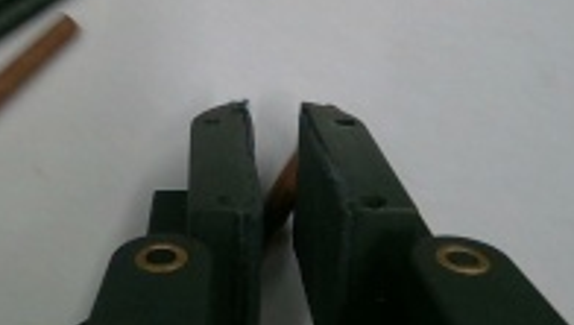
How far are the surface at (414, 297) and the surface at (549, 238) from each other?
58 millimetres.
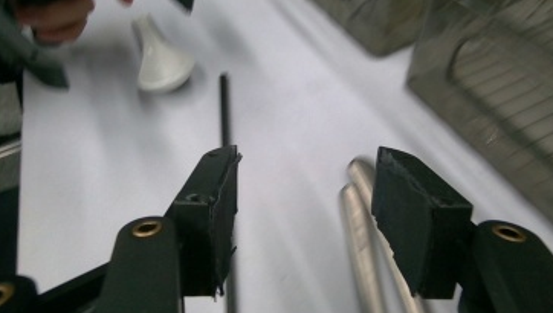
How far are the surface at (546, 23) and the surface at (465, 54) from each other?
145 millimetres.
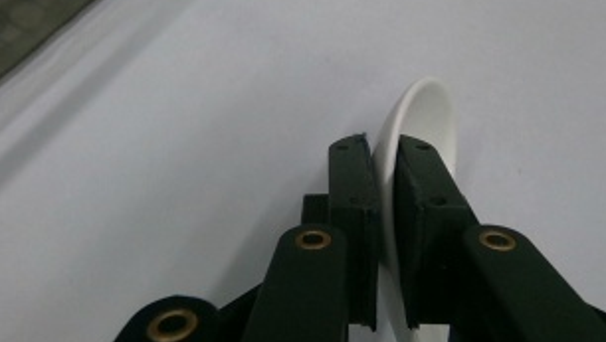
How far are the surface at (533, 315) and the surface at (94, 259) from each other?
122 millimetres.
